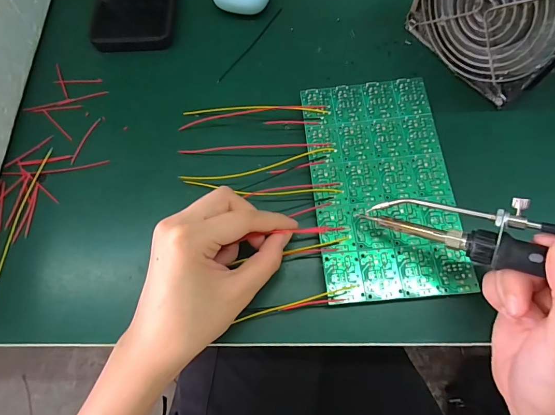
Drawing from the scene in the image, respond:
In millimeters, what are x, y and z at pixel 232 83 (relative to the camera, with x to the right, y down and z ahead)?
(-41, -115, 314)

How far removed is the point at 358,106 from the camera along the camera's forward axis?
284mm

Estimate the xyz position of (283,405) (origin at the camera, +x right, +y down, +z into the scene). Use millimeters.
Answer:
(6, 204, 361)

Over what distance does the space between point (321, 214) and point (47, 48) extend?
1.043 feet

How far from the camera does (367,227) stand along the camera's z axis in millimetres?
253

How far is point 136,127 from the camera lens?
302 mm

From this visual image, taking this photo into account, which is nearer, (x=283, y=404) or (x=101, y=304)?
(x=101, y=304)

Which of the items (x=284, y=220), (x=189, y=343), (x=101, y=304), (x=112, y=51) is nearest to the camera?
(x=189, y=343)

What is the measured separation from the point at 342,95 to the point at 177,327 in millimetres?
217

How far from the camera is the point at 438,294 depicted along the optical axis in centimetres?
23.6

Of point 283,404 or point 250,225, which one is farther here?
point 283,404

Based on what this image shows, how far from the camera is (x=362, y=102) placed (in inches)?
11.22

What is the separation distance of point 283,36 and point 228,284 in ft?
0.796

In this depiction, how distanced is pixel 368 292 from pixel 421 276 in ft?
0.127

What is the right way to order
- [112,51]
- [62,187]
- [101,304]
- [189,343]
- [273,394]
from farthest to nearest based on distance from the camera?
[273,394]
[112,51]
[62,187]
[101,304]
[189,343]

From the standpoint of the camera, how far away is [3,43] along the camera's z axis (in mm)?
287

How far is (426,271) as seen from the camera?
9.52 inches

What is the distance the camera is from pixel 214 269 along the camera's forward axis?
0.203m

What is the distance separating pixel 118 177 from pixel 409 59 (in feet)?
0.921

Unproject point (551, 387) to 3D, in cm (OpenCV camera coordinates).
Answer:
(13.9, 9.2, 18.1)

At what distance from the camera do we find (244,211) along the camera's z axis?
8.43 inches

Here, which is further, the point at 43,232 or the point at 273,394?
the point at 273,394

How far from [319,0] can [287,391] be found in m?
0.402
